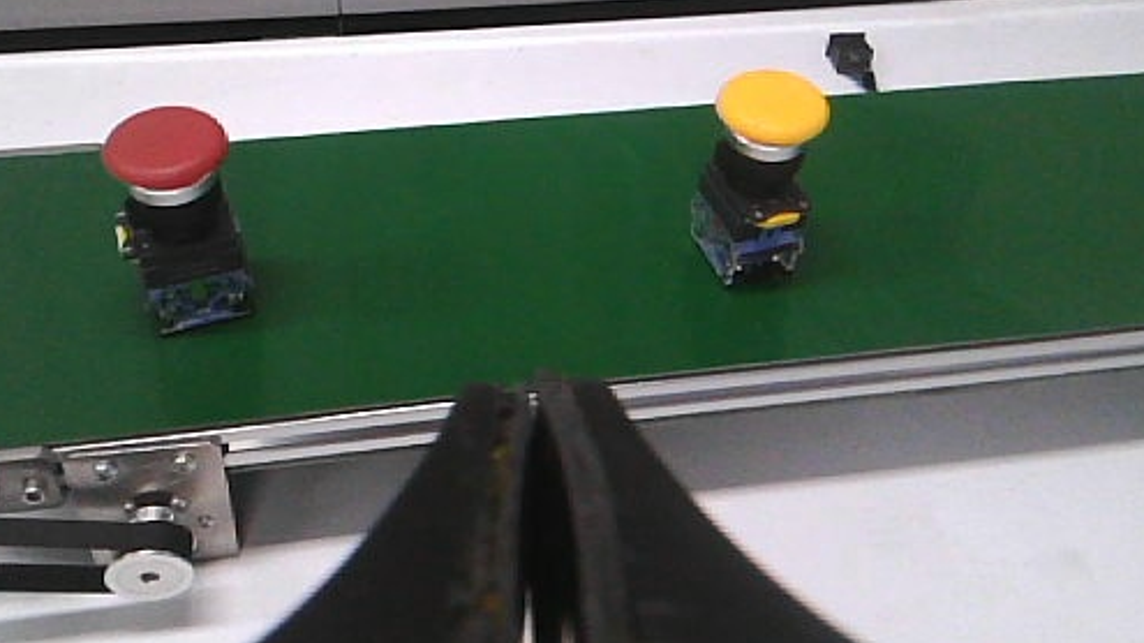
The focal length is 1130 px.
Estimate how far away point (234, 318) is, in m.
0.404
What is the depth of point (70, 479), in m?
0.366
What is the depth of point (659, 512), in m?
0.088
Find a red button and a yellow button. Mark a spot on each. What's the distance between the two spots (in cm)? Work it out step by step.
Red button: pixel (162, 149), depth ≈ 35.1 cm
Yellow button: pixel (768, 107), depth ≈ 38.1 cm
Gap across the image ≈ 19.4 cm
Depth gap = 38.1 − 35.1 = 3.0 cm
Total distance = √(gap across the image² + depth gap²) = √(19.4² + 3.0²) = 19.6 cm
